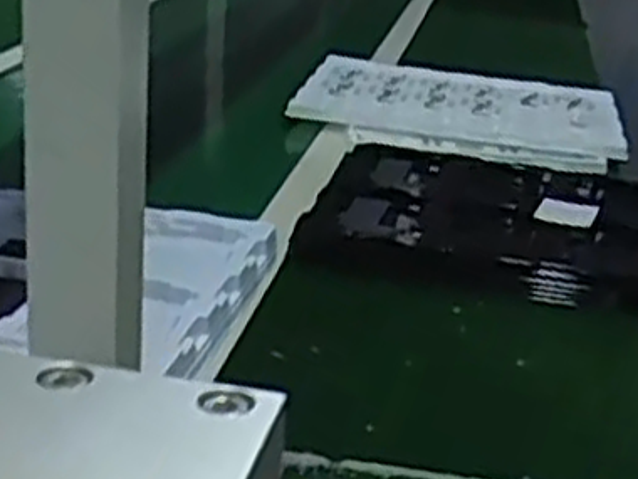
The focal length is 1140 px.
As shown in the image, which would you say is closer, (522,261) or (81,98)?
(81,98)

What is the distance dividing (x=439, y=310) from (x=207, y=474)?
67.1 cm

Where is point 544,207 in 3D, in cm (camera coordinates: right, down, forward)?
(20.2, -2.9, 101.6)

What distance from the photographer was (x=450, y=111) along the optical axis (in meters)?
1.358

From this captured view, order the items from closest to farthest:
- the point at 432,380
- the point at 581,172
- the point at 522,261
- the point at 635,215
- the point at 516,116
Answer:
the point at 432,380
the point at 522,261
the point at 635,215
the point at 581,172
the point at 516,116

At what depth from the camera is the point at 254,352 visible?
0.770 metres

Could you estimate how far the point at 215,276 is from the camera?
807mm

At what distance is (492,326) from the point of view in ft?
2.747

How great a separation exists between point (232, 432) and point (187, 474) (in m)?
0.015

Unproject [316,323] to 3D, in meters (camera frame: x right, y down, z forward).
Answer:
(-0.002, 0.059, 0.800)

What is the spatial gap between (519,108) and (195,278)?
71.1 centimetres

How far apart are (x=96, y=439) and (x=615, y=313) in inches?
28.34

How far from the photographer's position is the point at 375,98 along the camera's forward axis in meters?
1.379

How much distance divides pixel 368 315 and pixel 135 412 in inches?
24.47

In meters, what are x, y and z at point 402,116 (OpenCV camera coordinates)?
(0.096, -0.141, 1.316)

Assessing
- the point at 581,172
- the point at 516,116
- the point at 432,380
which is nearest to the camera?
the point at 432,380

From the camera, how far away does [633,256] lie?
0.937 m

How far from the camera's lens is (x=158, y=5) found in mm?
2145

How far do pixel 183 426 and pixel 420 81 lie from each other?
1288mm

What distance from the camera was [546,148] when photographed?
4.167 ft

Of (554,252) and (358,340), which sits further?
(554,252)

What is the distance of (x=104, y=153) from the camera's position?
1.598 feet

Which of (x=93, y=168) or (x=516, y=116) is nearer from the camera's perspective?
(x=93, y=168)
